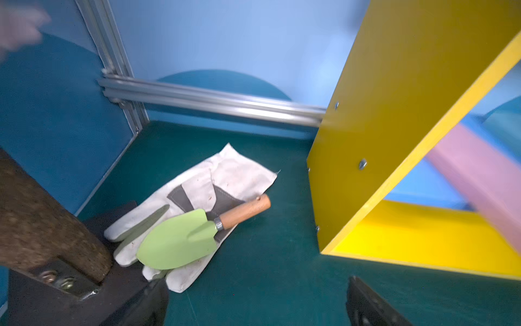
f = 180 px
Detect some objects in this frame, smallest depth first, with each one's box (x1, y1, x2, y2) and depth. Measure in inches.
- yellow shelf: [307, 0, 521, 278], 5.6 in
- green hand trowel: [136, 194, 271, 270], 9.8 in
- metal rail: [76, 0, 149, 136], 11.8 in
- yellow shelf: [330, 200, 521, 280], 11.9 in
- white work glove: [105, 144, 277, 293], 13.1 in
- metal rail: [98, 74, 326, 127], 13.7 in

